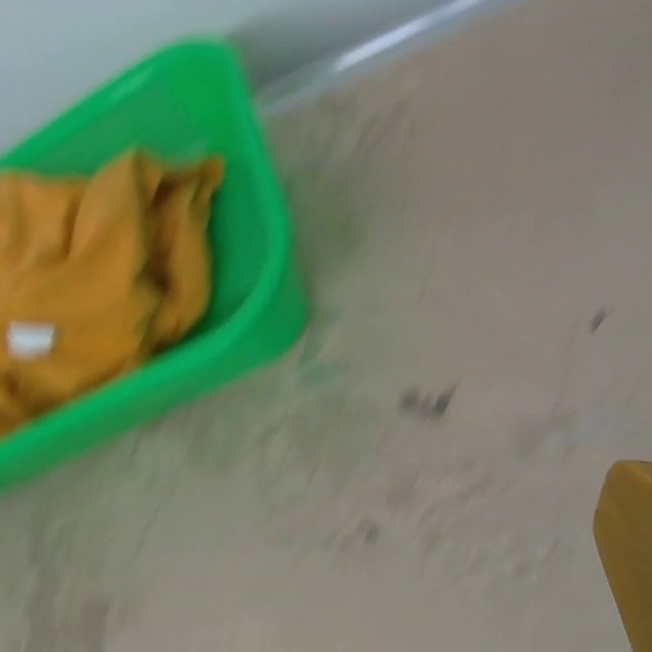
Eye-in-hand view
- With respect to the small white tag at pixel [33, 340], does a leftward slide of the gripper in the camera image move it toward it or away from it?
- toward it
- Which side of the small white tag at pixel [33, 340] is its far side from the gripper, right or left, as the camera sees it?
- left
